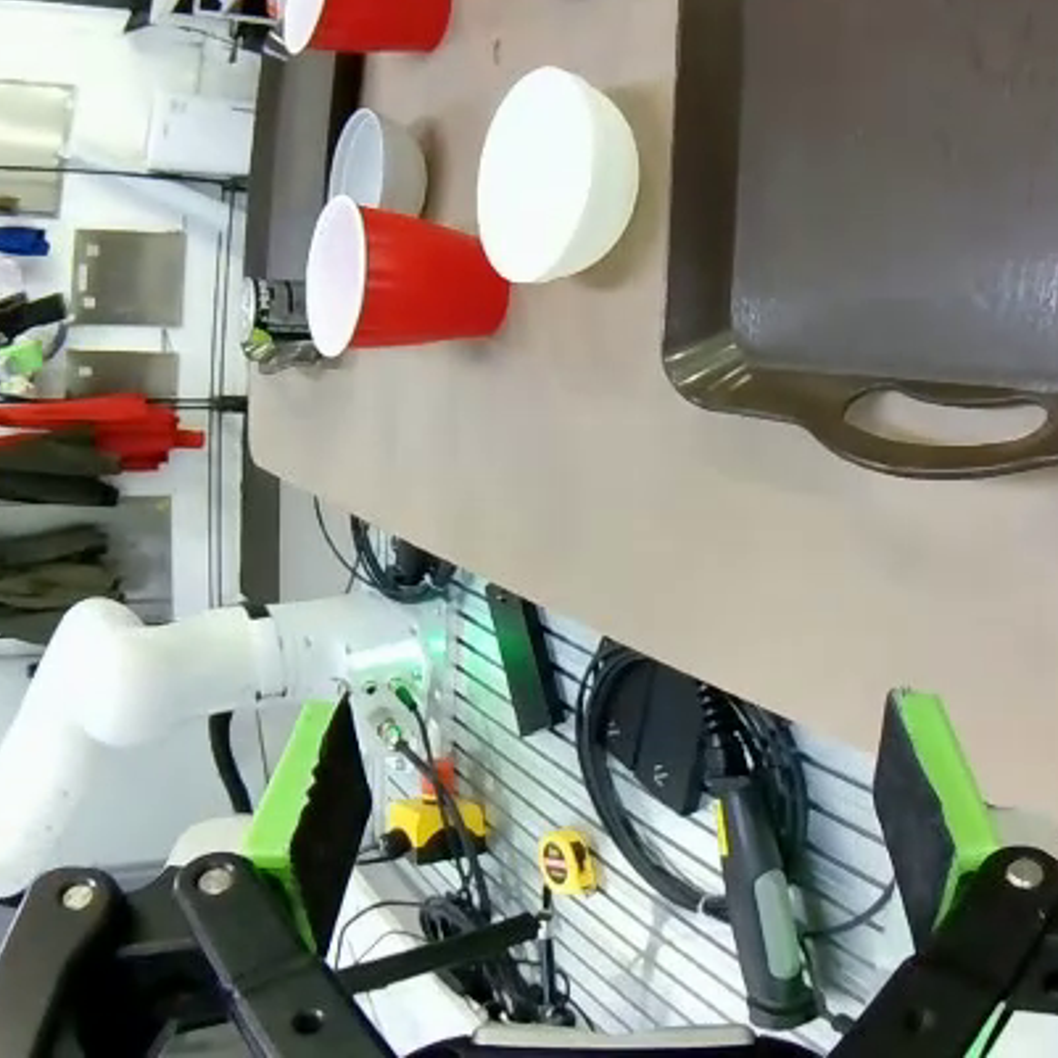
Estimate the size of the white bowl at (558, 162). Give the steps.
Physical size ≈ 10.7 cm
Opposite edges: (559, 69), (559, 278)
Size in the image = 278 - 69 = 209 px
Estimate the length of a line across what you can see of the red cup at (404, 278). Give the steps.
Physical size ≈ 7.8 cm
Opposite edges: (396, 215), (414, 343)
Size in the image = √((414 - 396)² + (343 - 215)²) = 129 px
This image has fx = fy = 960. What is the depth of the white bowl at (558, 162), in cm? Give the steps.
Distance from the camera = focal length × physical size / size in the image = 960 × 10.7 / 209 = 49.1 cm
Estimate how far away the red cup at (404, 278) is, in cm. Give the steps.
Distance from the camera = focal length × physical size / size in the image = 960 × 7.8 / 129 = 58.0 cm
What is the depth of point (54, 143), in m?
3.364
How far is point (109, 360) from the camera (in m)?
3.770
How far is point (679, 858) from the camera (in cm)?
70.0
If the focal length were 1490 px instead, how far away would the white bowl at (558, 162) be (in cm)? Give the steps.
Distance from the camera = focal length × physical size / size in the image = 1490 × 10.7 / 209 = 76.3 cm
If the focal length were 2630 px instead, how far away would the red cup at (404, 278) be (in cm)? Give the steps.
Distance from the camera = focal length × physical size / size in the image = 2630 × 7.8 / 129 = 159.0 cm
